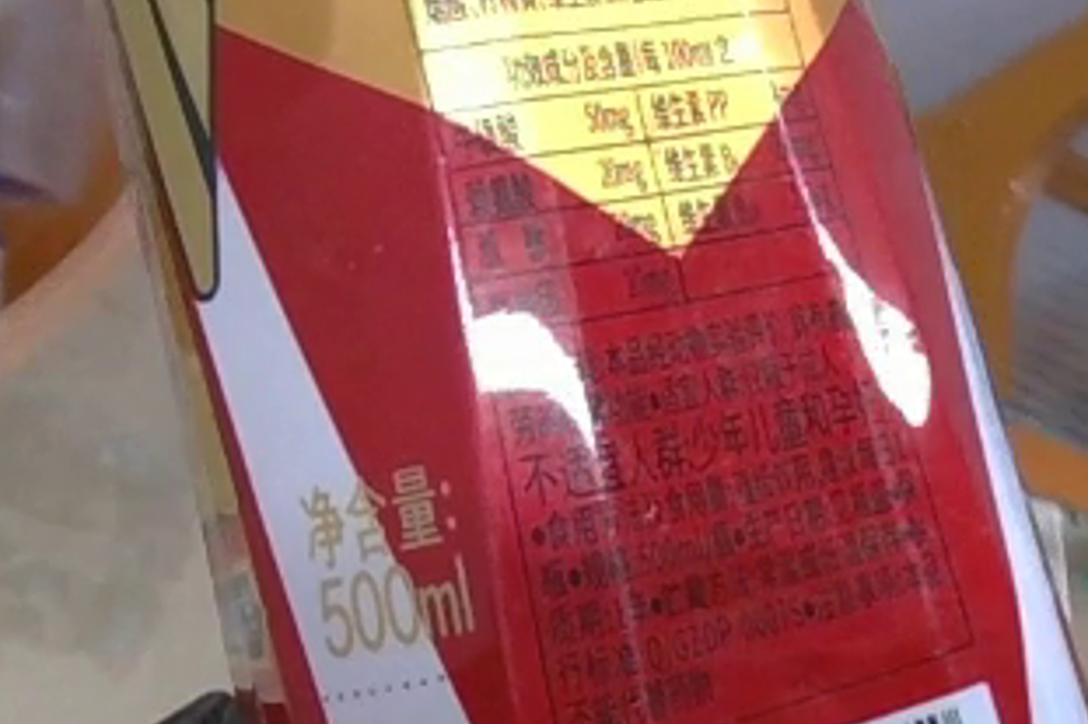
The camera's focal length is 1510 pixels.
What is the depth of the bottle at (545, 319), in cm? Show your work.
Real size: about 5.9 cm
Opposite edges: (189, 406), (937, 224)
Size in pixels = sqrt((937 - 189)^2 + (406 - 224)^2) = 770 px
Depth = focal length * real size / size in pixels = 1510 * 5.9 / 770 = 11.6 cm
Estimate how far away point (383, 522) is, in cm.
10.5
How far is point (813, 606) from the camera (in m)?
0.11
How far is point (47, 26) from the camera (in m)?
0.24
